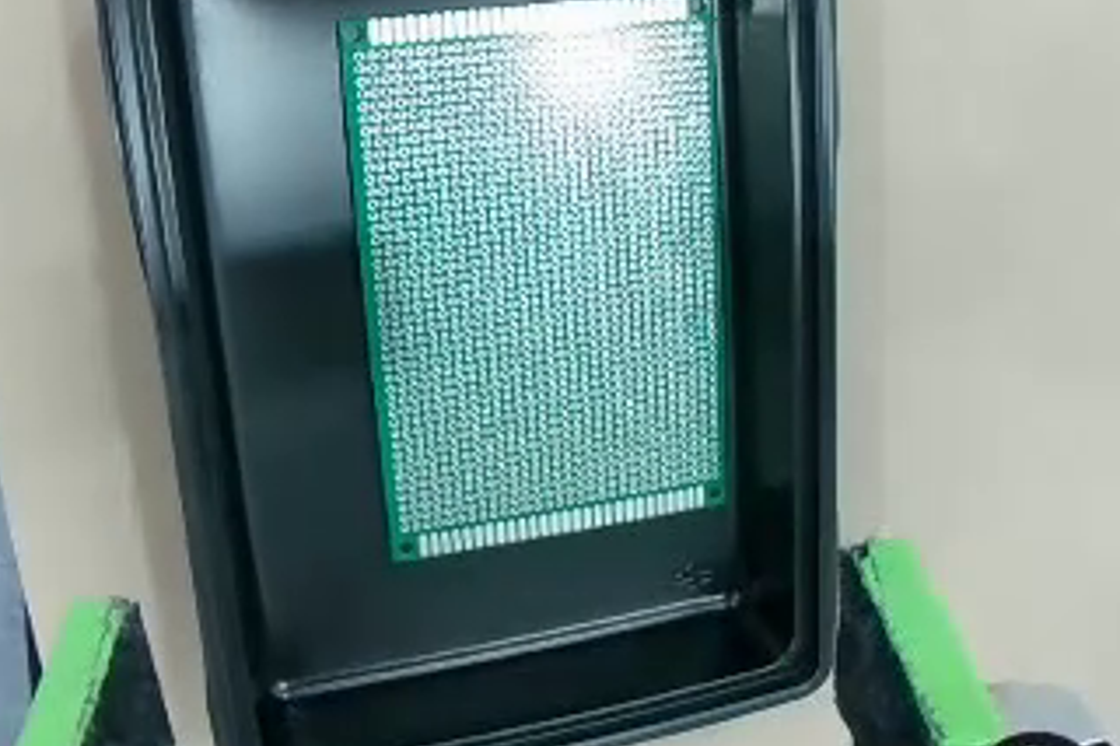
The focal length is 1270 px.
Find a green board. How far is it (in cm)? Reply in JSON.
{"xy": [540, 271], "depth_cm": 27.0}
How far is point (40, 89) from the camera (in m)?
0.237
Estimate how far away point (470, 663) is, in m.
0.279
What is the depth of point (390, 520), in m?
0.271
